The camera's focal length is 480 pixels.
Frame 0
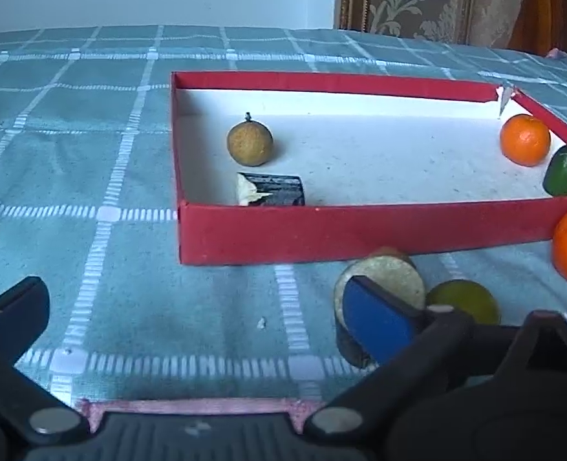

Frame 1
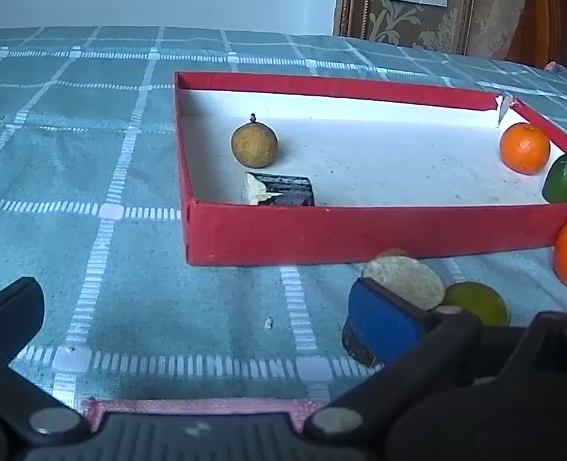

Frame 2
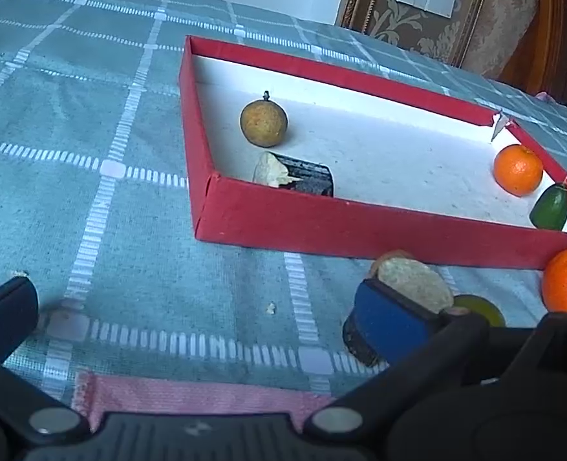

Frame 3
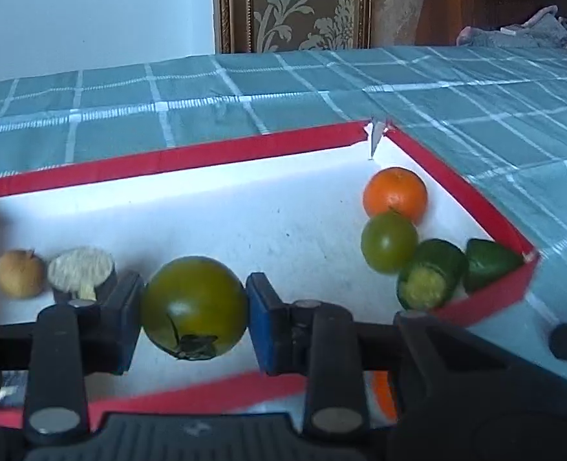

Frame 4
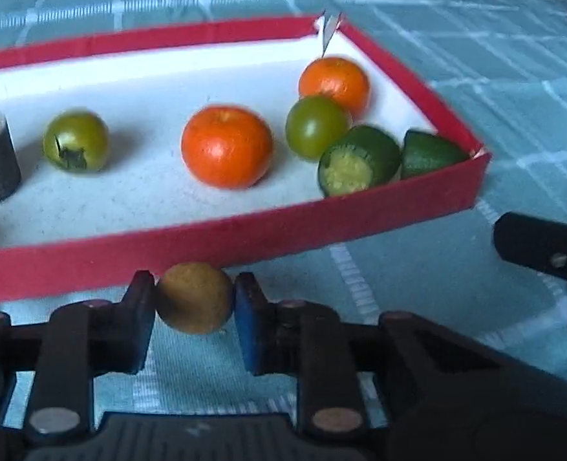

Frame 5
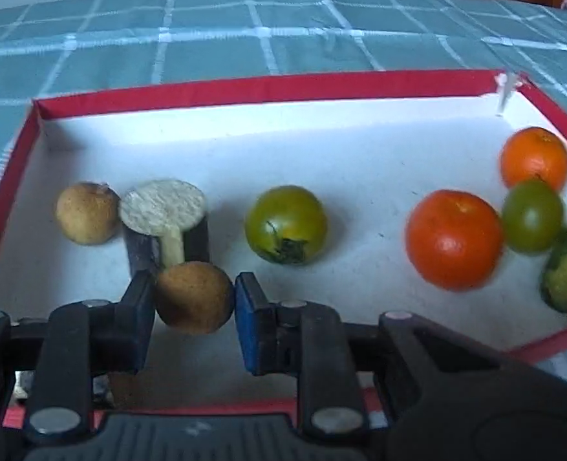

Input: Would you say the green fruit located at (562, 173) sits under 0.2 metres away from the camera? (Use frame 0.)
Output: Nope
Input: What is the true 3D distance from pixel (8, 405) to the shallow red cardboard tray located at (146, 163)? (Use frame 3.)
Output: 0.206 metres
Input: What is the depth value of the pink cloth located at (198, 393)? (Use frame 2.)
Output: 0.139 metres
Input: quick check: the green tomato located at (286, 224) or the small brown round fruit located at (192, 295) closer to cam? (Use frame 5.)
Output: The small brown round fruit
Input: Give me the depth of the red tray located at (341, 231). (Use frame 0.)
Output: 0.222 metres
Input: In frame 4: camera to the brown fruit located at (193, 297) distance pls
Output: 0.138 metres
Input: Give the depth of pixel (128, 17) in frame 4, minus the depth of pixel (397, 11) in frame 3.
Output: -0.728 metres
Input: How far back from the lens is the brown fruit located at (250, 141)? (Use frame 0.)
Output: 0.288 metres
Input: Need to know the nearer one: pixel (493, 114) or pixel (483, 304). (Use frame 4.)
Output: Pixel (483, 304)
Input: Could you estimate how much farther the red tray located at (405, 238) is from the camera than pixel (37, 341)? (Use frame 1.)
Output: 0.068 metres
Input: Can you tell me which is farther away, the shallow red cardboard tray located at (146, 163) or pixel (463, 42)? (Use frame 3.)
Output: Pixel (463, 42)
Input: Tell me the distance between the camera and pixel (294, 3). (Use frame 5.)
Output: 0.496 metres
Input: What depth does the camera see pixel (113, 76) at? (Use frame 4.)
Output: 0.301 metres
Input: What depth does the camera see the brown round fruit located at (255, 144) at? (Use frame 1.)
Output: 0.287 metres
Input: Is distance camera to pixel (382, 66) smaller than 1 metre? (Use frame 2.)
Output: Yep
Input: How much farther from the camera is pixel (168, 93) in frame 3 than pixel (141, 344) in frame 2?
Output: 0.362 metres
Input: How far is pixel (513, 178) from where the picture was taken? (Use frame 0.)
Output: 0.338 metres
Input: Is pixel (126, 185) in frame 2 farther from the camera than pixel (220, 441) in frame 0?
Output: Yep
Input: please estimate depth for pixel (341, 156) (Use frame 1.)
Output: 0.333 metres
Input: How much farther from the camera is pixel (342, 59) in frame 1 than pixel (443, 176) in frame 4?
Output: 0.381 metres
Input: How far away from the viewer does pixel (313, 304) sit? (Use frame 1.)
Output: 0.212 metres
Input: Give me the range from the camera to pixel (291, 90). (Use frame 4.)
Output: 0.316 metres
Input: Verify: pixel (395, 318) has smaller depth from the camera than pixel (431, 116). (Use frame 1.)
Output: Yep
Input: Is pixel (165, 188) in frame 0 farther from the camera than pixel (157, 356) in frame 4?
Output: Yep
